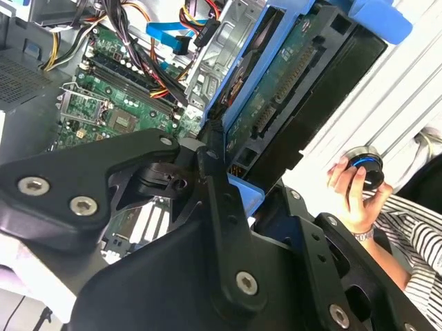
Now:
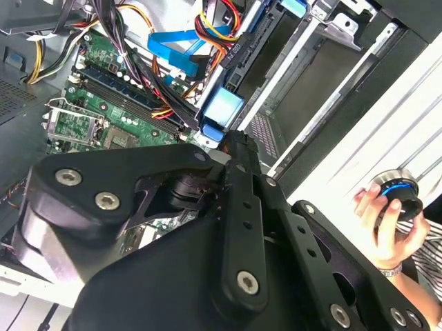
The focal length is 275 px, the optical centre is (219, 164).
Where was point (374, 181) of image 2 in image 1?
[345, 155]
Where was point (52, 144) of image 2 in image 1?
[63, 125]
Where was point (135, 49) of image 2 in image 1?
[136, 39]
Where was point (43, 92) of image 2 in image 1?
[57, 77]
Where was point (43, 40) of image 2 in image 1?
[59, 32]
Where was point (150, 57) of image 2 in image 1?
[149, 48]
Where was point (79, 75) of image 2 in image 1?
[88, 63]
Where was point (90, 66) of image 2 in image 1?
[98, 55]
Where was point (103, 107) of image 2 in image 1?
[108, 91]
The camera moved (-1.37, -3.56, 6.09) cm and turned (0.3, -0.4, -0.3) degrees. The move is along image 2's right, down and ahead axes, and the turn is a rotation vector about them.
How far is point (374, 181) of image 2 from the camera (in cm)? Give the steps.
Match in image 1: (345, 155)
Lens distortion: small
With the camera's turn undone = (345, 155) rotated by (-0.3, 0.4, 0.3) degrees = (347, 157)
Parallax in x = 347 - 374 = -27 px
Pixels from centre = 347 - 219 = 128 px
Depth = (focal length * move right - pixels from centre * move ahead) / parallax = (275 * (-1.37) - 128 * 6.09) / (-27) = (-376.75 - 779.52) / (-27) = -1156.27 / (-27) = 42.8 cm
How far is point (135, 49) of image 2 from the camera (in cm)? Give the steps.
Match in image 1: (136, 39)
Lens distortion: small
With the camera's turn undone = (136, 39) rotated by (-0.3, 0.4, 0.3) degrees = (139, 41)
Parallax in y = 41 - 49 = -8 px, too small to triangulate
Depth ~ 27.7 cm
